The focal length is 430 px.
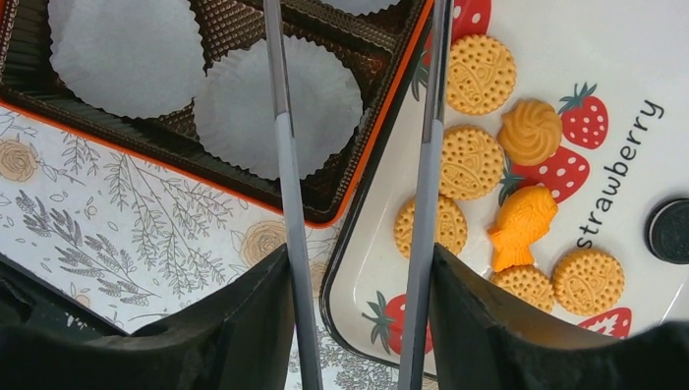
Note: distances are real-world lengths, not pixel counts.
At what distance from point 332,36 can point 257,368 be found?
0.666 feet

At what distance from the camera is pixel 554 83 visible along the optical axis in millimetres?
267

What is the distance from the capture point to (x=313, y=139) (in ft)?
0.867

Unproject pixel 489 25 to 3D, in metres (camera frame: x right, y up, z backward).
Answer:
(0.091, 0.106, -0.261)

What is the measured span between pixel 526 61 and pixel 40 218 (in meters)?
0.335

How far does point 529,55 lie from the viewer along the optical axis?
0.867ft

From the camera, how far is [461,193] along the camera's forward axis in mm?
270

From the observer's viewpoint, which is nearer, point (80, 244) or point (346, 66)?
point (346, 66)

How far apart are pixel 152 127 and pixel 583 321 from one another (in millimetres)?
321

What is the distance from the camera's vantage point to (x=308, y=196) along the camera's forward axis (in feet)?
0.839

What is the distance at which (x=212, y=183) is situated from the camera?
0.227 m

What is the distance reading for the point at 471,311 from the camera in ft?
0.283

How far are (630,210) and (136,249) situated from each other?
34.1 centimetres

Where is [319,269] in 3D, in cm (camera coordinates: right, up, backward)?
(-1.7, -5.2, -29.6)

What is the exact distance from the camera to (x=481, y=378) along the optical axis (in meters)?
0.078

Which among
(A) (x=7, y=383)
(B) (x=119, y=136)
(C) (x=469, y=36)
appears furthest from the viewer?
(C) (x=469, y=36)

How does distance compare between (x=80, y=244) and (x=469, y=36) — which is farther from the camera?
(x=80, y=244)

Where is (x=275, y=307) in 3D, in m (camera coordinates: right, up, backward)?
(-0.018, -0.030, -0.112)

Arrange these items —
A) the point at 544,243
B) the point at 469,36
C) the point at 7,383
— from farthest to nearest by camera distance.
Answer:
the point at 544,243, the point at 469,36, the point at 7,383

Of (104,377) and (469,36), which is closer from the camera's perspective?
(104,377)

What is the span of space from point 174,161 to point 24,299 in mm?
173

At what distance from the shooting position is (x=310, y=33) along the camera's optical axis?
0.832 feet

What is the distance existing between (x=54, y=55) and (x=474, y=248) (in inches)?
11.20
